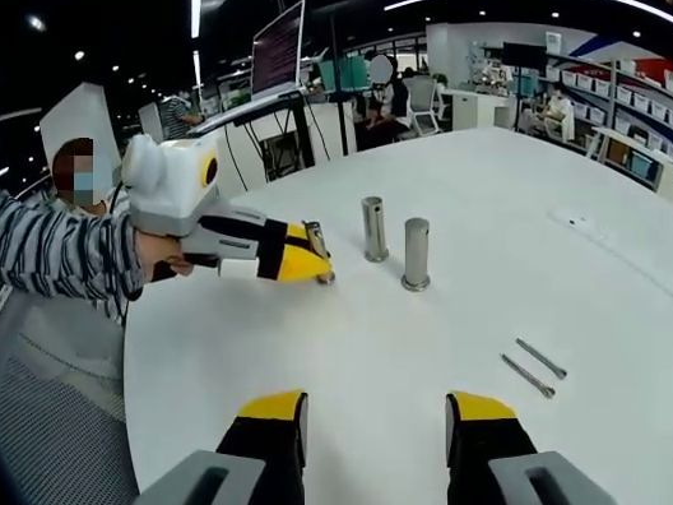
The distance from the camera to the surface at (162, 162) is 15.4 cm.
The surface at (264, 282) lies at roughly 27.9 cm from the camera.
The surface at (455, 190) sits 39.0 cm from the camera.
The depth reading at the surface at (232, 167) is 182.1 cm.
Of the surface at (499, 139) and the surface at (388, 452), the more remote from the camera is the surface at (499, 139).
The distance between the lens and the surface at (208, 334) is 23.0 cm.
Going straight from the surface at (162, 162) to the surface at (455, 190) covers 39.0 cm.
